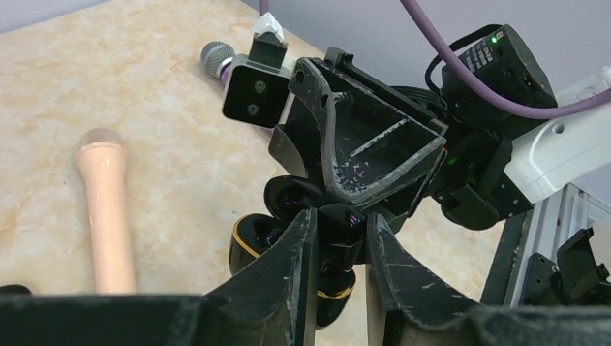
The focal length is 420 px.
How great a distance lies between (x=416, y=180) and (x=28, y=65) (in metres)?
0.557

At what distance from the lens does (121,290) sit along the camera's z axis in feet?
1.257

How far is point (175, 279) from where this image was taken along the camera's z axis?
430 millimetres

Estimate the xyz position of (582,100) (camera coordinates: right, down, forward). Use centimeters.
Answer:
(18.9, -4.9, 26.8)

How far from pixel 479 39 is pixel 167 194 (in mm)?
366

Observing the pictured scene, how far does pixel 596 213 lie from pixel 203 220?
2.108ft

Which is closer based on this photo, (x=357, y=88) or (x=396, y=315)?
(x=396, y=315)

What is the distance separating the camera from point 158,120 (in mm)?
556

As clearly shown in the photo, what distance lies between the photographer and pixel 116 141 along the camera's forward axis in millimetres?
466

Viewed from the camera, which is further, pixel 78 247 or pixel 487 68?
pixel 78 247

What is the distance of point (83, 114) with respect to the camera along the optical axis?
53.2cm

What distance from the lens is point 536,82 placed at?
260 millimetres

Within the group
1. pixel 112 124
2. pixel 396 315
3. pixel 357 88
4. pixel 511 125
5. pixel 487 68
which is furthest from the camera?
pixel 112 124

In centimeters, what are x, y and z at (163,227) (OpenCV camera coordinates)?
(-15.2, 5.8, 46.3)

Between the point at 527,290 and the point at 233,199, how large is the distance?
1.285 ft

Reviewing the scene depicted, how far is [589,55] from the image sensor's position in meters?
0.584

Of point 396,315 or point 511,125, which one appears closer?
point 396,315

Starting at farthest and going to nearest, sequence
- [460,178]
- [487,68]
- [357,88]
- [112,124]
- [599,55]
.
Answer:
[599,55] > [112,124] > [460,178] > [487,68] > [357,88]

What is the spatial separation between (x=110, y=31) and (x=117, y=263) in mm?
401

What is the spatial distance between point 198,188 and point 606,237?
0.442m

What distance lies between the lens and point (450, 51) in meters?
0.242

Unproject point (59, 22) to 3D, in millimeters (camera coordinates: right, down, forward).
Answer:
(-352, -216, 625)

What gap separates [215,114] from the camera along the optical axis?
0.589 meters
